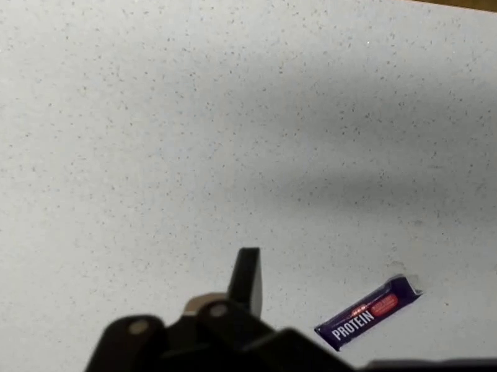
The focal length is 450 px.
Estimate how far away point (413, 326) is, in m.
0.606
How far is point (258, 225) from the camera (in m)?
0.522
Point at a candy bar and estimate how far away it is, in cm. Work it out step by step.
Pixel: (396, 294)
Edges: (324, 340), (410, 284)
Size in pixels = √((410 - 324)² + (340 - 284)²) = 103 px
True size ≈ 13.4 cm
Distance = focal length × true size / size in pixels = 450 × 13.4 / 103 = 58.5 cm
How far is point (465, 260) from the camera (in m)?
0.561
